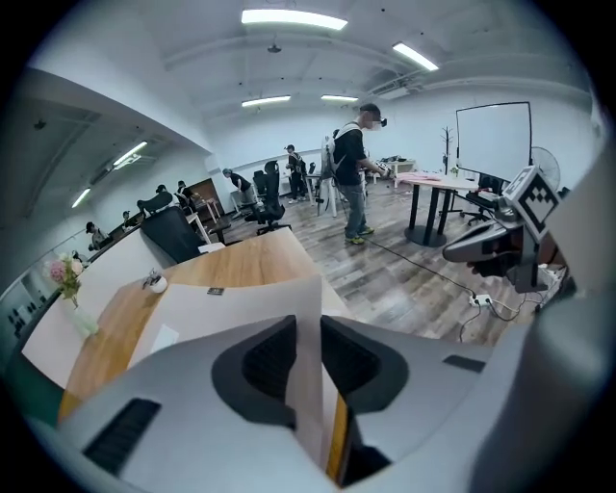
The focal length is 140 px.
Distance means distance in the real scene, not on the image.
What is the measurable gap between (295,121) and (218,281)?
18.608 ft

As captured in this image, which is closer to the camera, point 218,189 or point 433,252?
point 433,252

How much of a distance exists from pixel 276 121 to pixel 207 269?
5.439 meters

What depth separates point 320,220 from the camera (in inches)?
104.54

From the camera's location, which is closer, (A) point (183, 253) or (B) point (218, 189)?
(A) point (183, 253)

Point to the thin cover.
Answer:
(240, 309)

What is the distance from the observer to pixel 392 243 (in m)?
1.653

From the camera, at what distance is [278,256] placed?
44.6 centimetres

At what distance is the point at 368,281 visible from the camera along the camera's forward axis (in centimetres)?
123.1

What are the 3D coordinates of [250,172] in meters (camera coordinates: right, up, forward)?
(-1.923, 2.486, 4.475)

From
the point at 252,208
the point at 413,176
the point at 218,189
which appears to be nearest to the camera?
the point at 413,176

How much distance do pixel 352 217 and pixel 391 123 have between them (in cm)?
437.9

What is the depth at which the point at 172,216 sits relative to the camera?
1015mm

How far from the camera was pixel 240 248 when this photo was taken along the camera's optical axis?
53.6 cm

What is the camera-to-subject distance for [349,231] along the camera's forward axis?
69.36 inches

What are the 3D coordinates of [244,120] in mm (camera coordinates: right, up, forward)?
(-1968, 3962, 3550)

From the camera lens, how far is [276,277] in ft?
1.189

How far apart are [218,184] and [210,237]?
2.188 meters
